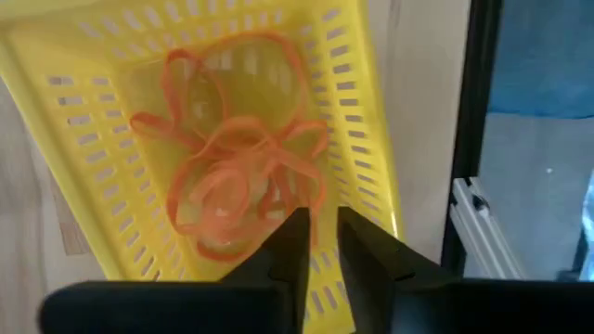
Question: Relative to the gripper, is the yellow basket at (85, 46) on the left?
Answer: Yep

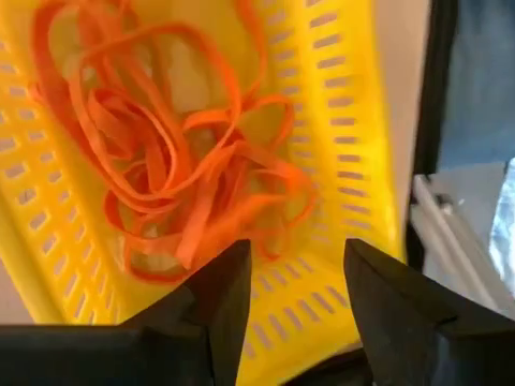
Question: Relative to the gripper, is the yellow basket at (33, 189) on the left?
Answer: Yep

